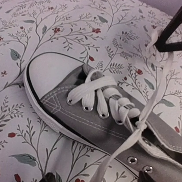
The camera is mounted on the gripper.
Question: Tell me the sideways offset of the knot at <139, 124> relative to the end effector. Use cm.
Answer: Around 3.3 cm right.

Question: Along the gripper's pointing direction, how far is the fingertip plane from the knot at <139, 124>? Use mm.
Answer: The knot at <139, 124> is 34 mm ahead.

